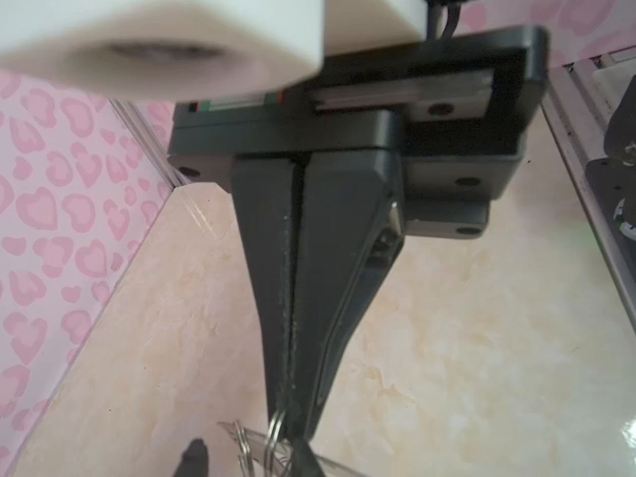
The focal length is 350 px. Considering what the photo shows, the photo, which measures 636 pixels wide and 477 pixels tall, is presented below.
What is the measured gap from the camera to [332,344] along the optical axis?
0.343 feet

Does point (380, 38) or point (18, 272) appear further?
point (18, 272)

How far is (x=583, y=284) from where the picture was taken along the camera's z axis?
0.388m

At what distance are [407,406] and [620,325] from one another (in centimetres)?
18.8

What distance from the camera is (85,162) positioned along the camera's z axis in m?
0.618

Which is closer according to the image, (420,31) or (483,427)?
(420,31)

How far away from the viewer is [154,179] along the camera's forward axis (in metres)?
0.793

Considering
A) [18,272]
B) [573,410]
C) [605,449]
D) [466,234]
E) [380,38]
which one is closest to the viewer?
[380,38]

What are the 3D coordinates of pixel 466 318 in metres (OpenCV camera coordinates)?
(0.147, 0.079, 0.393)

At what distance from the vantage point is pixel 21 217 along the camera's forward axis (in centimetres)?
49.2

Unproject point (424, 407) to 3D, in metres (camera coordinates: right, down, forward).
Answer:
(0.095, 0.149, 0.343)

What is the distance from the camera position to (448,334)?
38.5 cm

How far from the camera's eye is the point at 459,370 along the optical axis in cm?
35.9

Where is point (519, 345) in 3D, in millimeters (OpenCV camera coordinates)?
(180, 94, 362)

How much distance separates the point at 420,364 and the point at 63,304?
581 millimetres

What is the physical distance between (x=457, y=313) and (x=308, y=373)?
33.8 cm

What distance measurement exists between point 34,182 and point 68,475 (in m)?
0.441

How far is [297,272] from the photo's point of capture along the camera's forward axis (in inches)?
3.70

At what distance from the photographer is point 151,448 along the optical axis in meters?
0.376

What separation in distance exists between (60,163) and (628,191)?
786 mm

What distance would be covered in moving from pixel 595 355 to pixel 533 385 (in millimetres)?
54

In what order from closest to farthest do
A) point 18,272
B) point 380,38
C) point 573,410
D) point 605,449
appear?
point 380,38 → point 605,449 → point 573,410 → point 18,272
